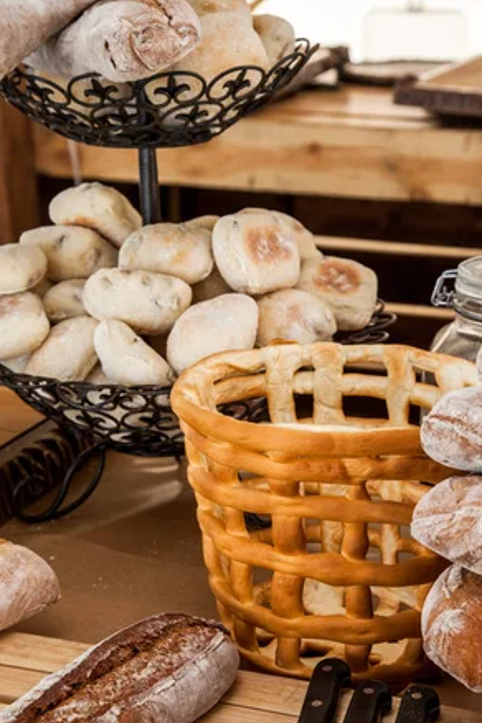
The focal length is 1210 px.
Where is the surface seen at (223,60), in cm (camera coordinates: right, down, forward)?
(-2, -27, 107)

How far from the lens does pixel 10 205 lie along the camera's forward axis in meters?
2.02

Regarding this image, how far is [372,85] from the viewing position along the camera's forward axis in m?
2.34

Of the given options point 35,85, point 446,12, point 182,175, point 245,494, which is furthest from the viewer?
point 446,12

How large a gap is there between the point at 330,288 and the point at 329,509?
1.13 ft

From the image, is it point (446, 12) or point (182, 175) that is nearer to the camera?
point (182, 175)

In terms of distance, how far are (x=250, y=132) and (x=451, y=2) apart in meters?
2.32

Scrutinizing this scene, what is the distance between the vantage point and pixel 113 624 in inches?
39.2

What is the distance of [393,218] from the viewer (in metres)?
2.28

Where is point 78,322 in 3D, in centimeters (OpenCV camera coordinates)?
(-15, -3, 109)

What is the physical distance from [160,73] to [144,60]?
0.09 meters

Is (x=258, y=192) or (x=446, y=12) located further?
(x=446, y=12)

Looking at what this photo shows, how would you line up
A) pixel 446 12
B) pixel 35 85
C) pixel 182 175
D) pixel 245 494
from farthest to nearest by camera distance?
pixel 446 12
pixel 182 175
pixel 35 85
pixel 245 494

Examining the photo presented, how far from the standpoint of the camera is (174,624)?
0.86 m

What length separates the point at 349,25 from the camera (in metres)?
4.29

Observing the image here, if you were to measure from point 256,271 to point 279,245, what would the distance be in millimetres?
41

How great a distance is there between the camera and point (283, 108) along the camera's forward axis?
82.8 inches

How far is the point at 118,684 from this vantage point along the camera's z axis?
2.60 ft

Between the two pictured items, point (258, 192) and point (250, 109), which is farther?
point (258, 192)

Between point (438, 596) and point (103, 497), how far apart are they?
0.57 m

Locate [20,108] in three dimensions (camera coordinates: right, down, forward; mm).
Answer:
(-203, -233, 1118)

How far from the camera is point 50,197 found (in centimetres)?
216

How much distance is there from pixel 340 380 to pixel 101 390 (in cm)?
21
